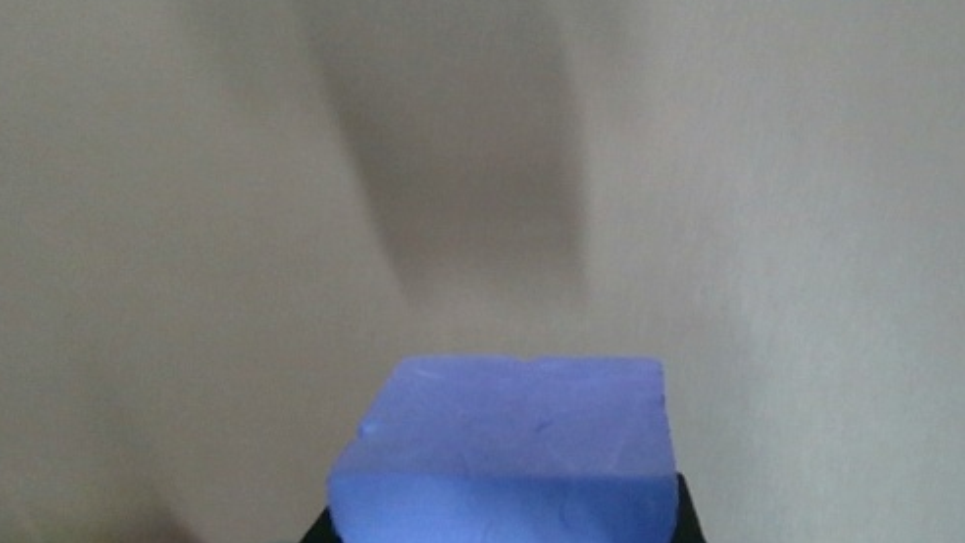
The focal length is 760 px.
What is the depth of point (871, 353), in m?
0.262
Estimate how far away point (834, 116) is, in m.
0.237
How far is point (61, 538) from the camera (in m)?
0.316
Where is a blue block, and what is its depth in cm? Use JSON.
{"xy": [505, 487], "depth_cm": 12.2}
